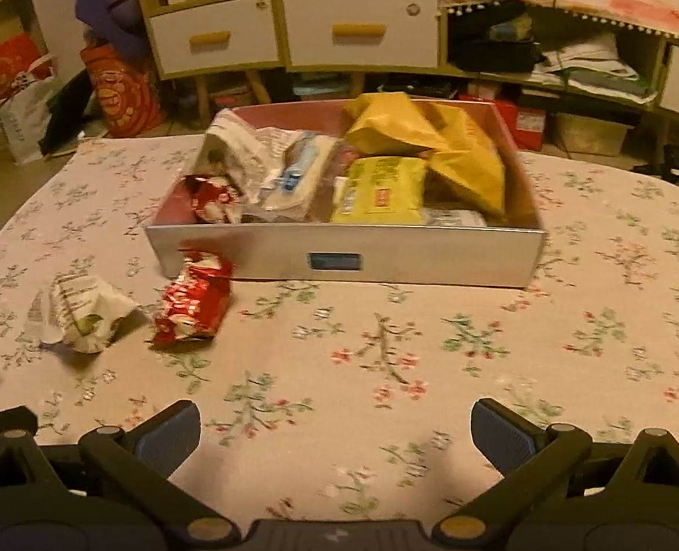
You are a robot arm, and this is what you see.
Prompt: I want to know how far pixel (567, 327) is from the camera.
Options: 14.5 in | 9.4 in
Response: 9.4 in

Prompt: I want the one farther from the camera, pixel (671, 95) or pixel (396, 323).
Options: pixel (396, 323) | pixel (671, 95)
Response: pixel (671, 95)

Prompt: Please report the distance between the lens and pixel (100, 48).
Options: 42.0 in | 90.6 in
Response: 42.0 in

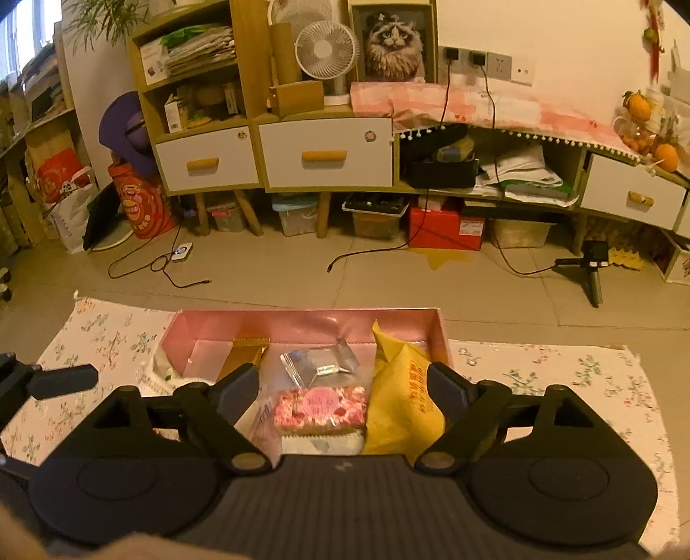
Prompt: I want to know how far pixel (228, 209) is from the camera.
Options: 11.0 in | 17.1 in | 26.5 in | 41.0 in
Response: 41.0 in

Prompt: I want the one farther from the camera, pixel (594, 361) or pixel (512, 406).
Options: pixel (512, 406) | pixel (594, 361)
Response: pixel (594, 361)

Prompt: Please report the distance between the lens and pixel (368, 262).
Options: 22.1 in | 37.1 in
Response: 37.1 in

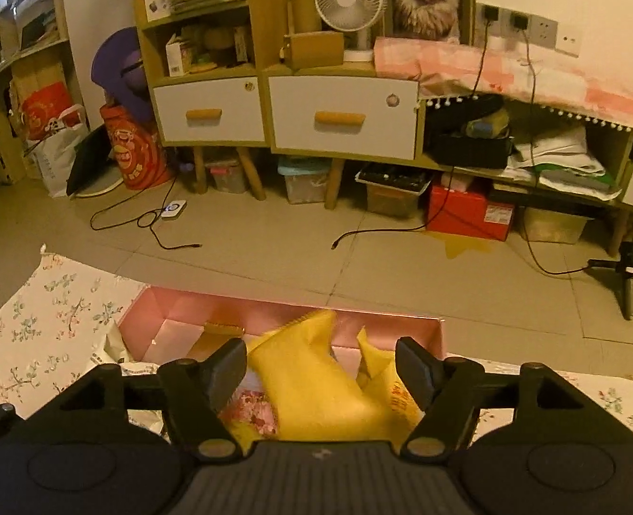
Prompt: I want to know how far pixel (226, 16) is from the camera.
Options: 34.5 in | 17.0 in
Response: 34.5 in

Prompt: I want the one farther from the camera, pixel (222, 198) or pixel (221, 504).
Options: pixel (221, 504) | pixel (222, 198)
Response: pixel (222, 198)

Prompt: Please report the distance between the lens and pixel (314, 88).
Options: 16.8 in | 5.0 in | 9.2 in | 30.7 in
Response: 30.7 in

